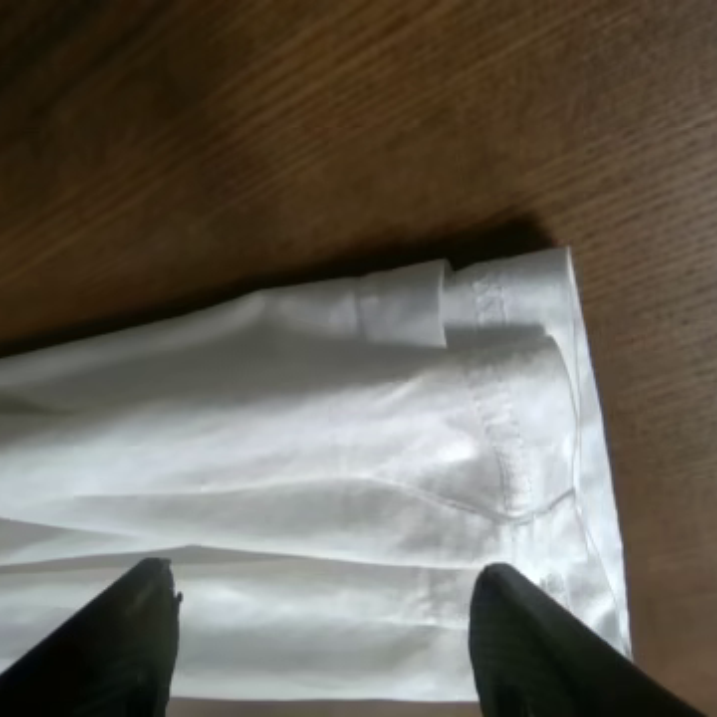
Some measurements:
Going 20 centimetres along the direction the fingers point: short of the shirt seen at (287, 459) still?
No.
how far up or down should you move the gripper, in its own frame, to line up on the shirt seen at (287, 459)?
2.2 centimetres down.
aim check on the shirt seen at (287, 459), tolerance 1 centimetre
No.
